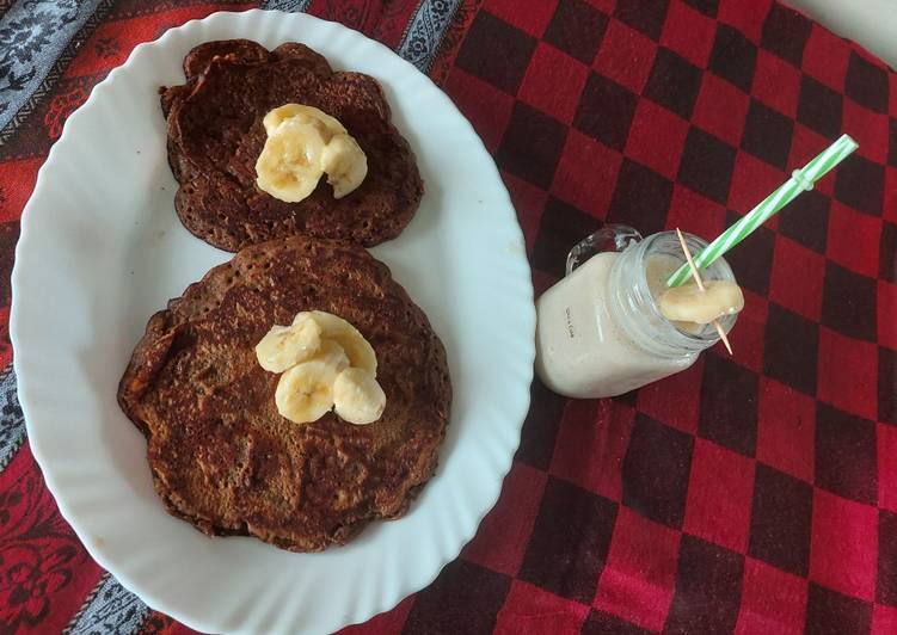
The width across the brown pancake at (243,418) works out to 14.7 centimetres.
The glass mason jar has a depth from the camera of 45.7 centimetres.
The width across the glass mason jar works out to 7.3 centimetres.
The photo places the brown pancake at (243,418) at a depth of 45.3 centimetres.
